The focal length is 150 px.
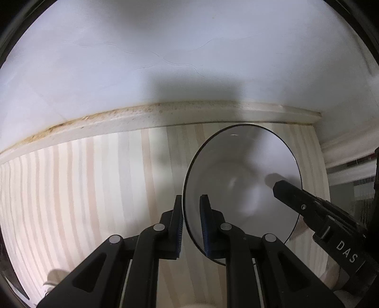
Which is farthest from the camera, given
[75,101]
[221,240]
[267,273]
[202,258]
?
[202,258]

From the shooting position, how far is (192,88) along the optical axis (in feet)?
0.606

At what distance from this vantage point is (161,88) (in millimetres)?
173

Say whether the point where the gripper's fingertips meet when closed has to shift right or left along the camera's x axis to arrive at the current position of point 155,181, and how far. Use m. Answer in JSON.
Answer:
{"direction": "left", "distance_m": 0.048}

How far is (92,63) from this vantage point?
9.9 cm

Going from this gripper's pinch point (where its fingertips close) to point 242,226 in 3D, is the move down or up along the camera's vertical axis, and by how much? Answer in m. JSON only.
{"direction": "down", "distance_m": 0.038}

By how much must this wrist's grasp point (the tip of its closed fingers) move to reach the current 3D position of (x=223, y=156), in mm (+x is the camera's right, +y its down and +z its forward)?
(33, -38, 11)

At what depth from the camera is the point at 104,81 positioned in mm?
131

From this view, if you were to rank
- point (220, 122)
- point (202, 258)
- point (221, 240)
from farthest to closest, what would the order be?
point (220, 122) → point (202, 258) → point (221, 240)

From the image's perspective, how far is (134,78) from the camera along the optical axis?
0.471 ft

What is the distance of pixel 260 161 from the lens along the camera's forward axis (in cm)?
13.9

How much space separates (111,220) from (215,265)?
0.550 feet

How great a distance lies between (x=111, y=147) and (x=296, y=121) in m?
0.390

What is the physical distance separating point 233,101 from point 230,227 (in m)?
0.199

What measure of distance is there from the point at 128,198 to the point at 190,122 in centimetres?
14.7

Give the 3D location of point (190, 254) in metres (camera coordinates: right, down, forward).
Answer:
(-0.001, 0.135, 0.178)

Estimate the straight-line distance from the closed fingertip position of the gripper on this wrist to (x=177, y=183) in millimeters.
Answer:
72

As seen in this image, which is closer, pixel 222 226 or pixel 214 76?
pixel 222 226

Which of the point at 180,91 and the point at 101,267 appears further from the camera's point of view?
the point at 180,91

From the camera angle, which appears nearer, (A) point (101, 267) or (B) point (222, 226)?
(A) point (101, 267)

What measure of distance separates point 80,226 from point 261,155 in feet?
0.863

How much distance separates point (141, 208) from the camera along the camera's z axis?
0.184 metres

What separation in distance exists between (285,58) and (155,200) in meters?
0.265

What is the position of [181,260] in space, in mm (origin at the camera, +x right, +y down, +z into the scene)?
(-14, 144, 174)

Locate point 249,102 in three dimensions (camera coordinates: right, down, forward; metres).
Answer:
(0.100, -0.100, 0.223)

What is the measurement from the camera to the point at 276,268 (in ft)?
0.136

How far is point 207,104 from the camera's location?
0.206m
